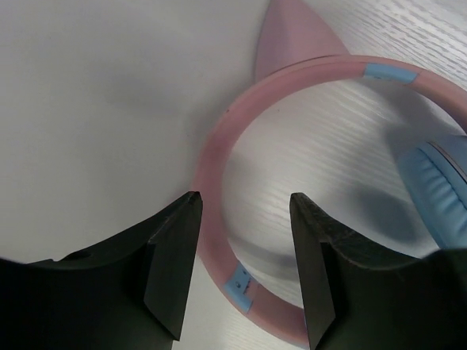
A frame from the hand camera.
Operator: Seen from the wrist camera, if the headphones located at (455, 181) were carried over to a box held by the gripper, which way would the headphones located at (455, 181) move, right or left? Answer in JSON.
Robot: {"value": "left"}
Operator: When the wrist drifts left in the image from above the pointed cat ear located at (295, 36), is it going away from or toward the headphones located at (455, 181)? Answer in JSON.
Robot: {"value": "away from"}
